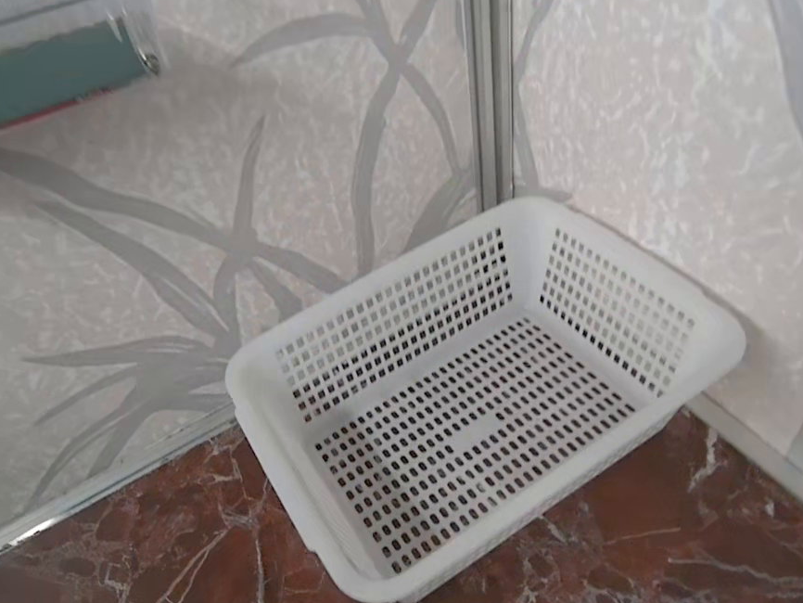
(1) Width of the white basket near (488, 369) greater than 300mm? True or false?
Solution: true
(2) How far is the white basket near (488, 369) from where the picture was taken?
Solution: 61.6cm
